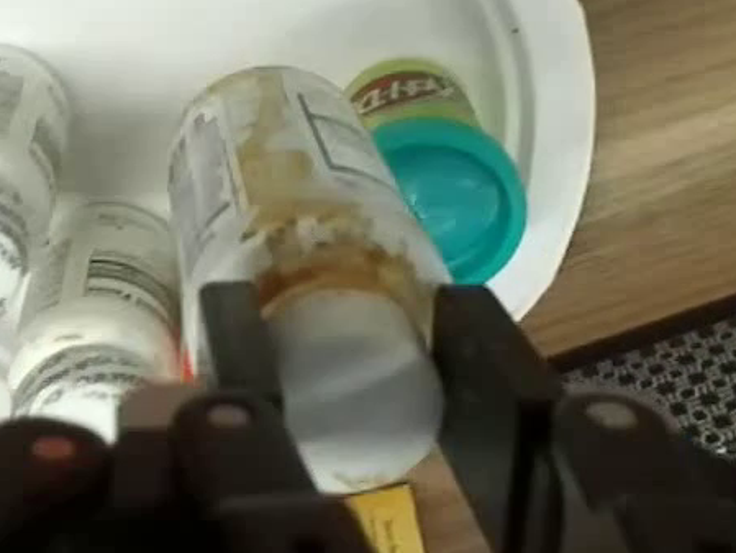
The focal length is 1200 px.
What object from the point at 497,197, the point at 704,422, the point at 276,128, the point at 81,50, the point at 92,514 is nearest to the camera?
the point at 92,514

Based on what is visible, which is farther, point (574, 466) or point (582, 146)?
point (582, 146)

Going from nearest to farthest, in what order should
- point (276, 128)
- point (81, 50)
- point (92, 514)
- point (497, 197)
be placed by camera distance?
1. point (92, 514)
2. point (276, 128)
3. point (497, 197)
4. point (81, 50)

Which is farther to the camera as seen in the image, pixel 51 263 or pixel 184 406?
pixel 51 263

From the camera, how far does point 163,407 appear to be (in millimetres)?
141

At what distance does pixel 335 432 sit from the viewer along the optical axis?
0.16m

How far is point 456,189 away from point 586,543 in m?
0.19

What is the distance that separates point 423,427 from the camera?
0.17 m

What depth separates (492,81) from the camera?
1.096ft

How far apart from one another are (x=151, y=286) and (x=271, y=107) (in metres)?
0.12

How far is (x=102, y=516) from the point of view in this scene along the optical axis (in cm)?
11.6

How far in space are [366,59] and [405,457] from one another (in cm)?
18.6

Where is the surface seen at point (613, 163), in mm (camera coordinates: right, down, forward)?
(69, -33, 366)

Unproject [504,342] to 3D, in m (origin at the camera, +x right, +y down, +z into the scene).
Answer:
(0.016, 0.008, 0.154)

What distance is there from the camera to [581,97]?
0.33 meters

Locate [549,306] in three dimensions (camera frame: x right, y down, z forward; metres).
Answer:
(0.054, 0.009, 0.392)

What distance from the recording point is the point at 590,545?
4.56 inches

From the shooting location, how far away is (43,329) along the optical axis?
0.992ft

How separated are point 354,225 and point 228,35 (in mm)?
160

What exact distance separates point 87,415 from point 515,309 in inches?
5.34

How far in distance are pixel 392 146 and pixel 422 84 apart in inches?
1.39

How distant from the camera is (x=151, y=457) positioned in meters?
0.13

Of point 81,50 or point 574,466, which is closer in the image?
point 574,466
